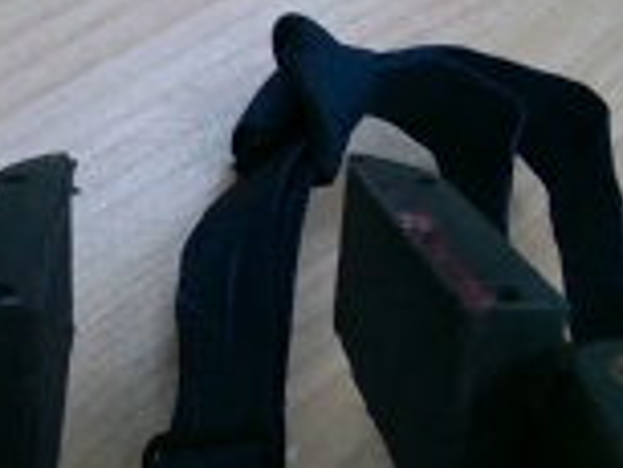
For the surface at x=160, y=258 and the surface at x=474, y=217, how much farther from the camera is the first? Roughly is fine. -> Approximately 45 millimetres.
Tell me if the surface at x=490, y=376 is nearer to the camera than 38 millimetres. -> Nope.
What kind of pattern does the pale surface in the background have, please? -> A light wood grain
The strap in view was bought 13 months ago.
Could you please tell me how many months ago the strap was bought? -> The strap was bought 13 months ago.
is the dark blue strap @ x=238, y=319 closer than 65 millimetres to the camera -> Nope.
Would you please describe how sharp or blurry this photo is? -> The photo is rather blurry and low in detail.
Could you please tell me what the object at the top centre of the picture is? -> It is a dark blue strap that looks like fabric and is looped or knotted.
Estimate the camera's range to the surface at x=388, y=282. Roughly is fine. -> Approximately 92 millimetres.
